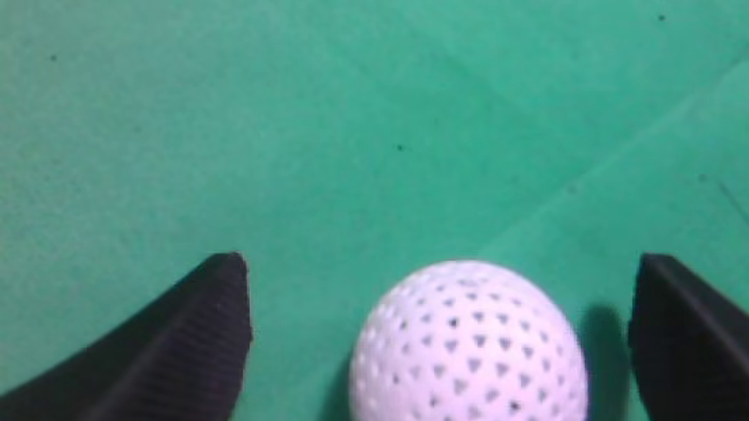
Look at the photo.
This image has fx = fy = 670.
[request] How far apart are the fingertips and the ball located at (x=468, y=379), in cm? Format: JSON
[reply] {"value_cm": 2.4}
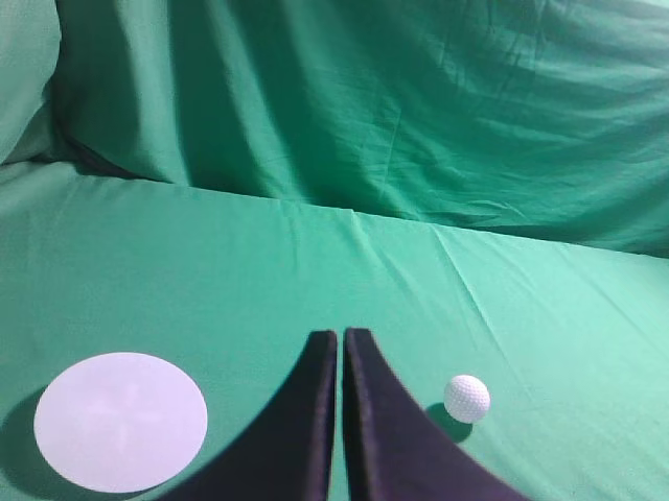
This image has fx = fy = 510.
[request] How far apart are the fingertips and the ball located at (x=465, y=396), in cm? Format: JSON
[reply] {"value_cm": 34.5}
